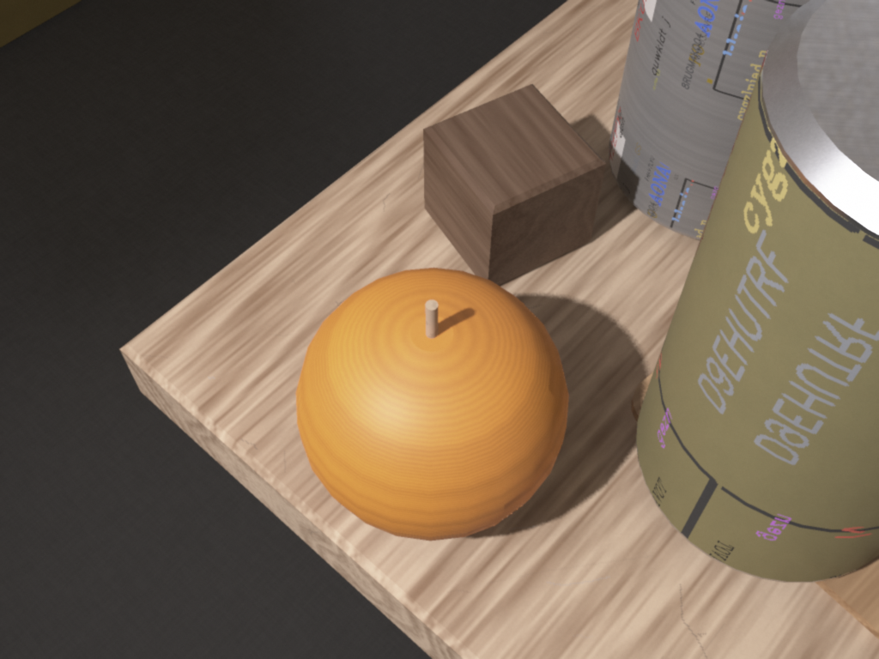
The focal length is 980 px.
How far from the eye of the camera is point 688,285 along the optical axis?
194 mm

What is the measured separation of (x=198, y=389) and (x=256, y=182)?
1.13 m

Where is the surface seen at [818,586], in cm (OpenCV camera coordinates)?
(8.9, 6.0, 23.0)

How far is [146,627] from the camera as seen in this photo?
101.0 cm

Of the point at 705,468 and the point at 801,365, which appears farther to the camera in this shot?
the point at 705,468

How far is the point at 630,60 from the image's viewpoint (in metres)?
0.27

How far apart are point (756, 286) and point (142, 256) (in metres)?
1.21

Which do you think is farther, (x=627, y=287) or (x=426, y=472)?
(x=627, y=287)

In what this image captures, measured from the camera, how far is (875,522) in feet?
0.64

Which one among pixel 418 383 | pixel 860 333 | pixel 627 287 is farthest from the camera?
pixel 627 287

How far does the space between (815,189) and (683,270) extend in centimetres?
14.5

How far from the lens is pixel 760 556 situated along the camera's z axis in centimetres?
21.5

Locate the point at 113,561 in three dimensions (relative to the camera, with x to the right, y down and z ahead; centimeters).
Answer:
(-34.8, 24.8, 104.9)

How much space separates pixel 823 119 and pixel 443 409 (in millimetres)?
90

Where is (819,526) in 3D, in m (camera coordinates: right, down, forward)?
(0.076, 0.040, 0.197)

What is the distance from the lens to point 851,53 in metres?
0.15

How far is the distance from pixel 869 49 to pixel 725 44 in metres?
0.08

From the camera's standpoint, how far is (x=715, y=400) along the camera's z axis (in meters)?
0.19

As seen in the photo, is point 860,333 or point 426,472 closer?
point 860,333

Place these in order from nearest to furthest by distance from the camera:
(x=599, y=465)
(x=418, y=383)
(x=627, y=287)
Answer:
(x=418, y=383)
(x=599, y=465)
(x=627, y=287)

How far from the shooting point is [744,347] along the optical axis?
17.2 cm

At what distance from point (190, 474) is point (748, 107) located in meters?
1.02

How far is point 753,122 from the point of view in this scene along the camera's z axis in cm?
15.3
